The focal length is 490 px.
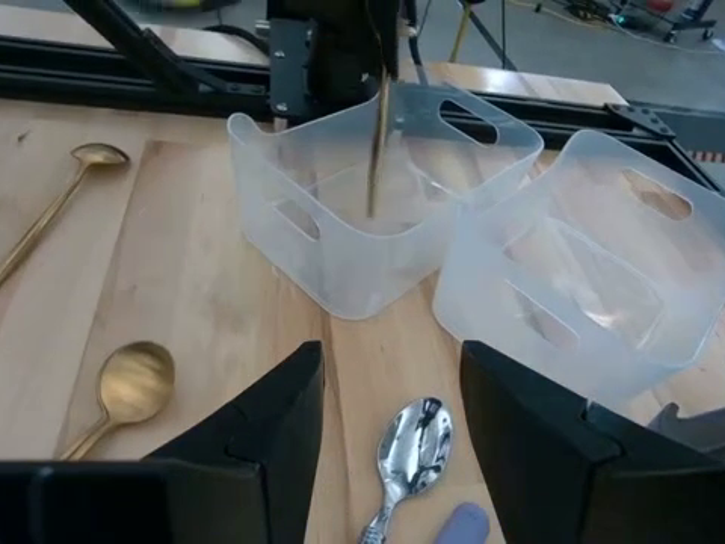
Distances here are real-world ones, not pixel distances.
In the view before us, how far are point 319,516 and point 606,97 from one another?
617 millimetres

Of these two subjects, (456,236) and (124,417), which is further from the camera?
(456,236)

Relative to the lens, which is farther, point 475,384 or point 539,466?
point 475,384

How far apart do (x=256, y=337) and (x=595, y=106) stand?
0.49m

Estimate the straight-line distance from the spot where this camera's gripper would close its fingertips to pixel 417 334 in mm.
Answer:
207

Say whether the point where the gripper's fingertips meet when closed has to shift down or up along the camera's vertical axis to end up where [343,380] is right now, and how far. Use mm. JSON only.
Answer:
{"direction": "down", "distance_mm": 43}

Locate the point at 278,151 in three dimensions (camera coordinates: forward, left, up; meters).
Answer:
(0.385, 0.066, 0.094)

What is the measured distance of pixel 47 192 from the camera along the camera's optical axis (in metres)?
0.34

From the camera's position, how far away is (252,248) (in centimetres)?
33.7

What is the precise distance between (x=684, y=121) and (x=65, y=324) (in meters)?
3.28

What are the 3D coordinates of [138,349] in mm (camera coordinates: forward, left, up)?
(243, 113, -39)

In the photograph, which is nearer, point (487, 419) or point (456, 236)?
point (487, 419)

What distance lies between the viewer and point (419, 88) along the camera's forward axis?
413 millimetres

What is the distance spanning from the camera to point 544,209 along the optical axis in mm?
413

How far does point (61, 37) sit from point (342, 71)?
289mm

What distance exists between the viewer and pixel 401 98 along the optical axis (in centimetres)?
42.8

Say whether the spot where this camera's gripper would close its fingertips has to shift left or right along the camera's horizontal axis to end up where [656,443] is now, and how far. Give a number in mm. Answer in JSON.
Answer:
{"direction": "right", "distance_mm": 30}

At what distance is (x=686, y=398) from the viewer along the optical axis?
319 millimetres

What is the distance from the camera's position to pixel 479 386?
96mm

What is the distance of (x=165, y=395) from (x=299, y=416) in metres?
0.19

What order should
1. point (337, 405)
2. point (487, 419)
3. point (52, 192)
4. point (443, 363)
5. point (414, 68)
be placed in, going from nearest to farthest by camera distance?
point (487, 419) → point (337, 405) → point (443, 363) → point (52, 192) → point (414, 68)

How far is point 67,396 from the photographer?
242mm

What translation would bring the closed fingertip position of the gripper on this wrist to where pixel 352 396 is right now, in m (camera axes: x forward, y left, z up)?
(0.166, 0.014, -0.051)

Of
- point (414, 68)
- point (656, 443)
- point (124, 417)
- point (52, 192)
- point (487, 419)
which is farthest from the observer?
point (414, 68)

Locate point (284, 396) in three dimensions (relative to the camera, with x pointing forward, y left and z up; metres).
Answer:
(0.076, 0.012, -0.019)

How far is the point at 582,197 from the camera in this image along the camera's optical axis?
1.333 ft

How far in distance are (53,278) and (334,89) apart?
0.27 meters
